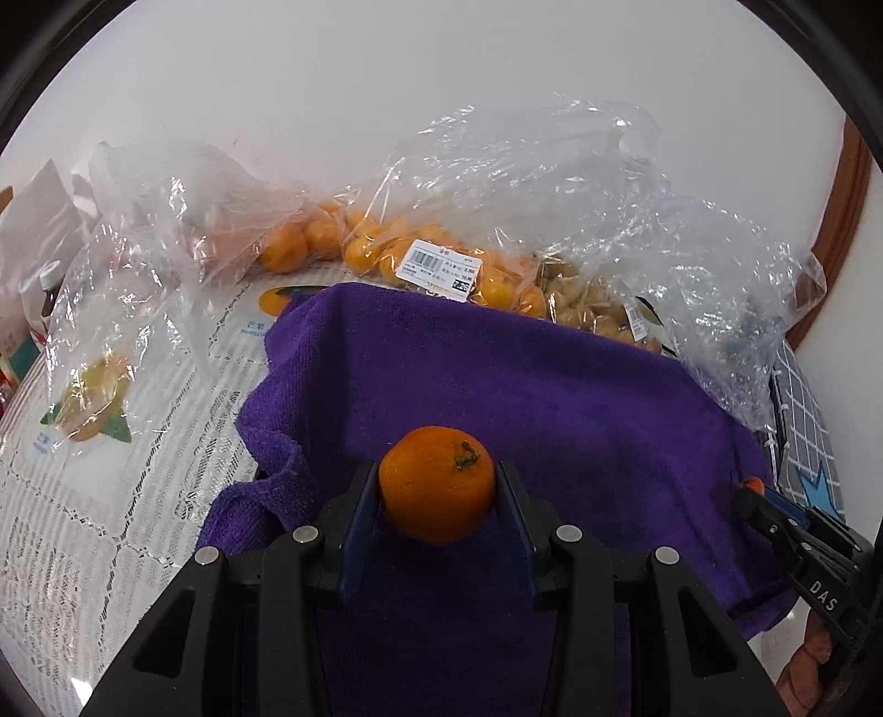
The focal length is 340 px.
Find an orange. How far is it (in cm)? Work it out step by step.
Location: (436, 476)
Opposite edges: (379, 485), (495, 485)
Apparent size = 495 - 379 = 116 px
True size ≈ 3.8 cm
Distance from the camera = focal length * true size / apparent size = 340 * 3.8 / 116 = 11.1 cm
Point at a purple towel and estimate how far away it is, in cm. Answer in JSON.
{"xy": [608, 432], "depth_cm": 19.3}
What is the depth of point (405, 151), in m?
0.235
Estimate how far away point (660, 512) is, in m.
0.158
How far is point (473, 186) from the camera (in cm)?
25.1
